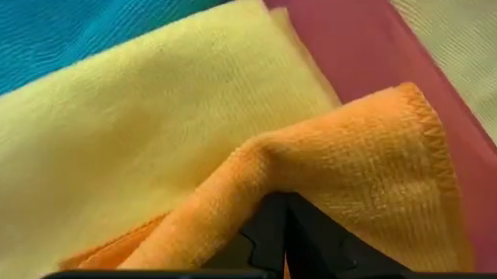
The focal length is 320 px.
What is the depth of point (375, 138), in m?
0.097
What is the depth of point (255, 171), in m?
0.097
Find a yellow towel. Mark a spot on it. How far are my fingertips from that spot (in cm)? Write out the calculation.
Where the fingertips would meet: at (290, 208), depth ≈ 11.0 cm
Yellow towel: at (79, 155), depth ≈ 10.5 cm
Ahead = object depth − fingertip depth = 10.5 − 11.0 = -0.5 cm
Right of the fingertips ≈ -7.0 cm
Down from the fingertips ≈ -1.8 cm
Straight-line distance = √(ahead² + right² + down²) = √((-0.5)² + (-7.0)² + (-1.8)²) = 7.2 cm
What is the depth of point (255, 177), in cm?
9.7
